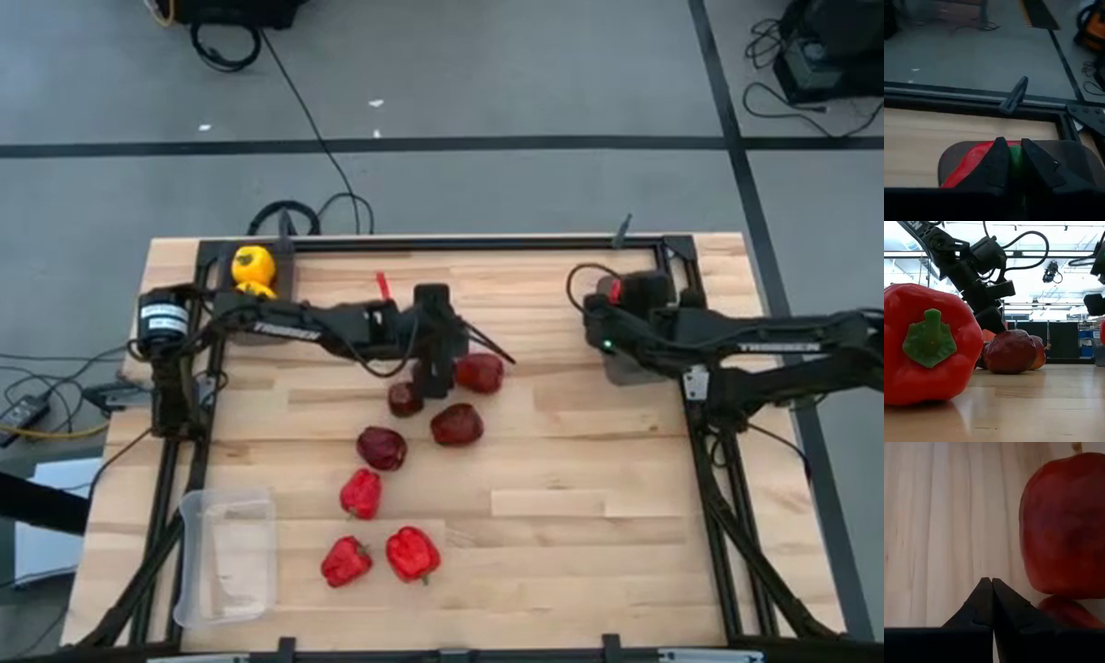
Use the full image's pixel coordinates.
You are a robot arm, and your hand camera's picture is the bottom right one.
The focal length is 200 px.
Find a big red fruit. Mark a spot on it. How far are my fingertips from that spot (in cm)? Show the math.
Where the fingertips would meet: at (994, 589), depth ≈ 11.0 cm
Big red fruit: at (1085, 528), depth ≈ 9.8 cm
Ahead = object depth - fingertip depth = 9.8 - 11.0 = -1.2 cm
Right of the fingertips ≈ 4.4 cm
Down from the fingertips ≈ -3.2 cm
Total distance = sqrt(ahead^2 + right^2 + down^2) = sqrt((-1.2)^2 + 4.4^2 + (-3.2)^2) = 5.6 cm
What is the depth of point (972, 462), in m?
0.23
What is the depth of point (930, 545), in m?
0.23
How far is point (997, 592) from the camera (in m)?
0.09
